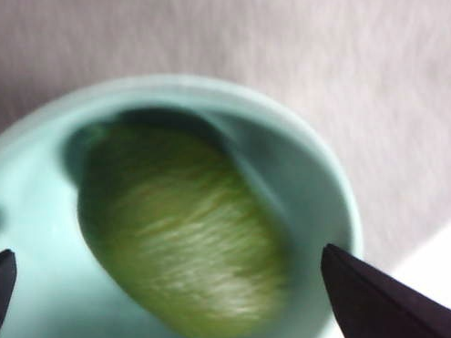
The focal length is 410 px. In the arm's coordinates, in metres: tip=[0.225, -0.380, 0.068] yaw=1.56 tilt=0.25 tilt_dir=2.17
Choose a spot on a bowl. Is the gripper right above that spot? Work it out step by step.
Bowl: pixel (71, 324)
Where the gripper would land: (173, 257)
Gap right in the image ≈ -0.034 m
Gap up in the image ≈ -0.038 m
Image right, in the arm's axes = (cos(yaw), sin(yaw)) = (cos(1.56), sin(1.56)) = (0.011, 1.000)
Image up, in the arm's axes = (-sin(yaw), cos(yaw)) = (-1.000, 0.011)
Move = gap right × image right + gap up × image up = -0.034 × (0.011, 1.000) + (-0.038) × (-1.000, 0.011) = (0.038, -0.034) m
Target = tip + move = (0.225, -0.380) + (0.038, -0.034) = (0.263, -0.414) m
Distance to move = √(0.038² + (-0.034)²) = 0.051 m
Lined up (within 0.02 m)? 0.051 ≥ 0.02, so no
